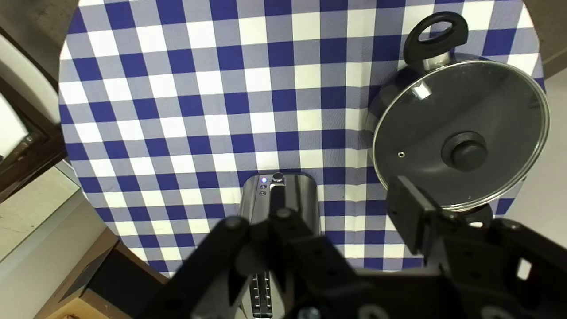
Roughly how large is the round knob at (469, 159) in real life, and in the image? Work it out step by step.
Actual size ≈ 4.1 cm
Edges: (469, 141), (469, 171)
Size in the image = 171 - 141 = 30 px
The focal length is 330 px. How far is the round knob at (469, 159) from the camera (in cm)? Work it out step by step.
Depth = focal length × actual size / size in the image = 330 × 4.1 / 30 = 45.1 cm
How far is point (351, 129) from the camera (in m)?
0.59
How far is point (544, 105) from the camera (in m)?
0.44
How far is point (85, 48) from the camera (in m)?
0.56
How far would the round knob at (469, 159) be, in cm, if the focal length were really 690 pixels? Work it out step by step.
Depth = focal length × actual size / size in the image = 690 × 4.1 / 30 = 94.3 cm
